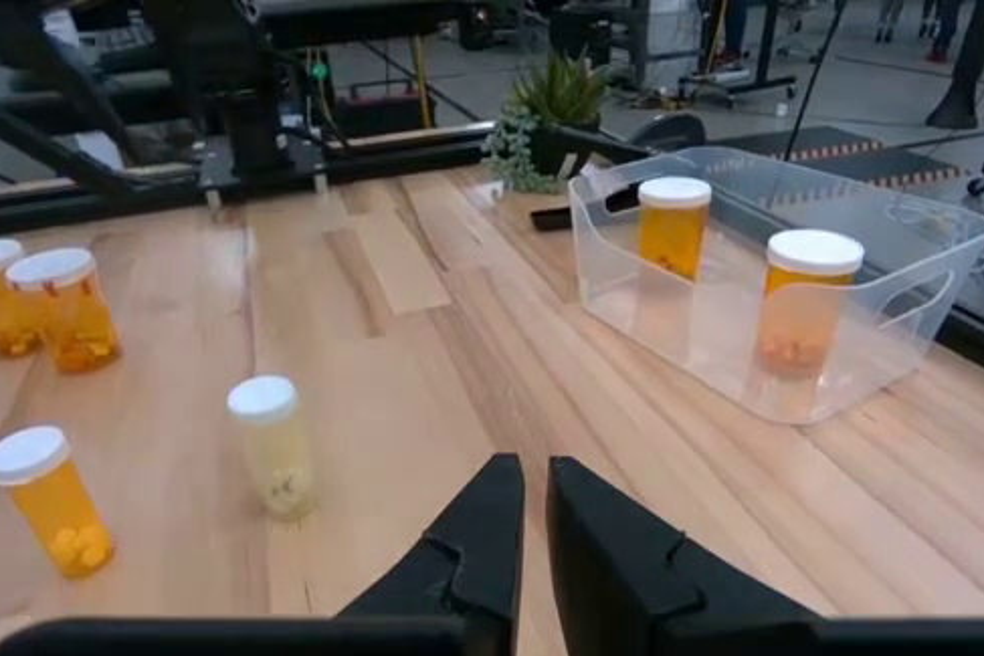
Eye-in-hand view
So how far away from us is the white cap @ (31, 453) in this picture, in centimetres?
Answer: 24.6cm
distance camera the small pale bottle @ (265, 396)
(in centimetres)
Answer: 27.2cm
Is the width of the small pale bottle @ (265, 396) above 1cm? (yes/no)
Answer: Yes
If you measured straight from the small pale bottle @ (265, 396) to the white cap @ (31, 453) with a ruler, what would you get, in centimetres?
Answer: 8.8cm
